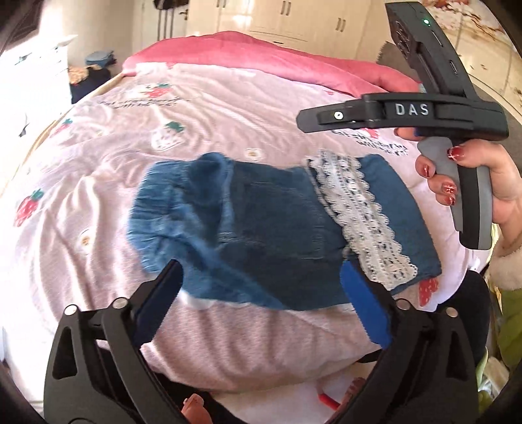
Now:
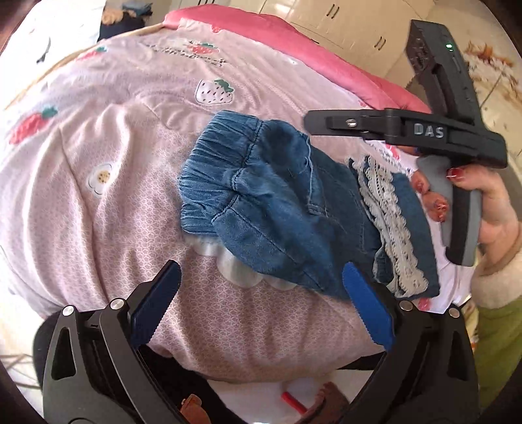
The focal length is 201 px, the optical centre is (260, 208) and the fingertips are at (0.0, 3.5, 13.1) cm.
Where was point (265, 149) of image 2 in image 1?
[189, 190]
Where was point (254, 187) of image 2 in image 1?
[172, 230]
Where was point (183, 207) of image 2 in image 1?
[140, 254]
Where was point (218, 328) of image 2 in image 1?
[186, 345]
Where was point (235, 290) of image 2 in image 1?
[192, 313]
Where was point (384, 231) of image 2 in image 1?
[349, 226]
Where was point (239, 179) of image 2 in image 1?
[160, 227]
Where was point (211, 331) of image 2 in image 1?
[181, 348]
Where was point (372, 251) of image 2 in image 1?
[337, 251]
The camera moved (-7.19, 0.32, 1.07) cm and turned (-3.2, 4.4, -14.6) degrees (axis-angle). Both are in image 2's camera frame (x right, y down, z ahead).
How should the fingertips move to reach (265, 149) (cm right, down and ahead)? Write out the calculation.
Same point in image 1: (189, 190)
Lens distortion: small
Without the rotation = (189, 190) rotated by (3.2, -4.4, 14.6) degrees = (179, 158)
Parallax in x = 179 − 265 = -86 px
Pixels from centre = 179 − 260 = -81 px
Depth = (focal length × move right − pixels from centre × move ahead) ÷ parallax = (201 × (-7.19) − (-81) × 1.07) ÷ (-86) = (-1445.19 − (-86.67)) ÷ (-86) = -1358.52 ÷ (-86) = 15.8 cm
Right of the camera ≈ 0.4 cm
Down from the camera ≈ -4.8 cm
From the fingertips = (right, down, depth) − fingertips = (0.4, -4.8, 15.8) − (0.0, 3.5, 13.1) = (0.4, -8.3, 2.7) cm
Would closing now pinch that exact spot? no
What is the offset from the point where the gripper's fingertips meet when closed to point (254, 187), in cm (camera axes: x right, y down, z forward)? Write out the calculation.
Same point in image 1: (172, 230)
Lens distortion: small
Without the rotation = (172, 230) rotated by (3.2, -4.4, 14.6) degrees = (152, 194)
Parallax in x = 152 − 254 = -102 px
Pixels from centre = 152 − 260 = -108 px
Depth = (focal length × move right − pixels from centre × move ahead) ÷ parallax = (201 × (-7.19) − (-108) × 1.07) ÷ (-102) = (-1445.19 − (-115.56)) ÷ (-102) = -1329.63 ÷ (-102) = 13.0 cm
Right of the camera = (x − centre x) × depth ÷ focal length = (254 − 260) × 13.0 ÷ 201 = -0.4 cm
Down from the camera = (y − centre y) × depth ÷ focal length = (187 − 208) × 13.0 ÷ 201 = -1.4 cm
From the fingertips = (right, down, depth) − fingertips = (-0.4, -1.4, 13.0) − (0.0, 3.5, 13.1) = (-0.4, -4.9, -0.1) cm
Would closing now pinch that exact spot? no
